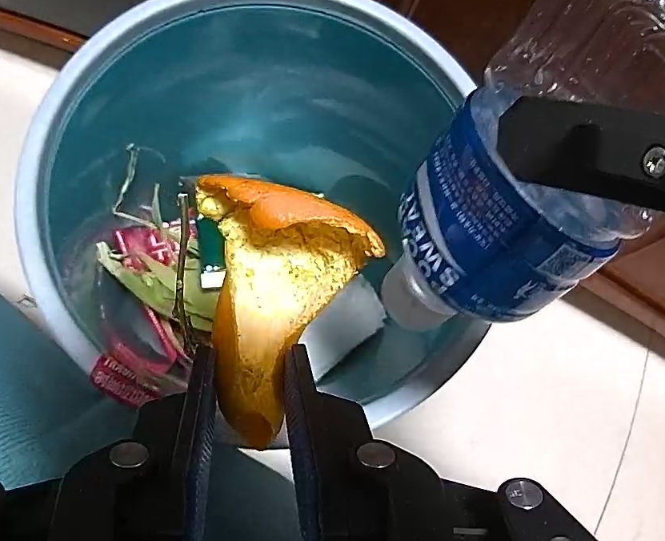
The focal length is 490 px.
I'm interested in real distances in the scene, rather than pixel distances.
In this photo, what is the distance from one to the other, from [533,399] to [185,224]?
572 mm

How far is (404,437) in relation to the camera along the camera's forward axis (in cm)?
61.4

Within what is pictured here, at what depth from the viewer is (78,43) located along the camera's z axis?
1.746 ft

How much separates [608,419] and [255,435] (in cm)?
76.0

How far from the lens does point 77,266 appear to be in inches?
8.85

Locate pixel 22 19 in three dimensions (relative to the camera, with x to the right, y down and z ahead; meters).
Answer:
(-0.421, -0.352, 0.519)

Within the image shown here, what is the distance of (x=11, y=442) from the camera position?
0.111 metres

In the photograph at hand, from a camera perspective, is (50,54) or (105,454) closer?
(105,454)

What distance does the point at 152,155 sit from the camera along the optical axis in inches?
11.61

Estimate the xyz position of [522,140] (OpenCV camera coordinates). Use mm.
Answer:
(41, -27, 97)

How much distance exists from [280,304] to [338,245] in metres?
0.025

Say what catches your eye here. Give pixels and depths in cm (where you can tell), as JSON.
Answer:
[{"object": "orange peel", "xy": [277, 281], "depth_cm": 13.0}, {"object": "plastic bottle", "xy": [498, 230]}, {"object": "blue bin", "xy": [101, 73], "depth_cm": 20.8}]

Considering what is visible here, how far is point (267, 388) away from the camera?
12.1cm

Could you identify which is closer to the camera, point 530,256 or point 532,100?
point 532,100

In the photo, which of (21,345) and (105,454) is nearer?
(105,454)

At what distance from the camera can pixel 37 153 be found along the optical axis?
7.15 inches

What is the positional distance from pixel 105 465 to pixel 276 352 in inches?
2.35

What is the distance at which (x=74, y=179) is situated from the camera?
222 millimetres
